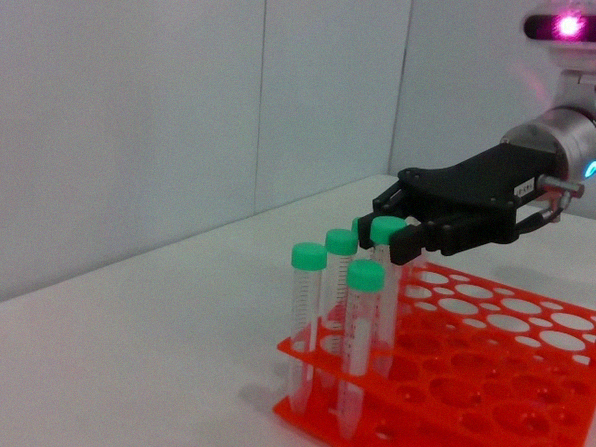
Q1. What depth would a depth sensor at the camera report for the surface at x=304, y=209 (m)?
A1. 0.791 metres.

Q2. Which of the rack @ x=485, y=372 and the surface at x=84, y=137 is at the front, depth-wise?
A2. The rack @ x=485, y=372.

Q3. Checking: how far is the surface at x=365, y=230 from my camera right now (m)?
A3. 0.380 metres.

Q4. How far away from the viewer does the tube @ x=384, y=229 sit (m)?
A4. 0.352 metres.

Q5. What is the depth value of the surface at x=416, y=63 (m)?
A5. 0.962 metres.

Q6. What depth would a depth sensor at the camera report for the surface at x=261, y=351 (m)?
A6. 0.440 metres.

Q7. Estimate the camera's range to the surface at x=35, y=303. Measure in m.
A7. 0.484 metres.

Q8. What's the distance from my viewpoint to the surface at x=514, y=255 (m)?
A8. 0.686 metres.

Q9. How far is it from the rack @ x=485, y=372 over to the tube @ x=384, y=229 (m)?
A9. 0.105 metres.

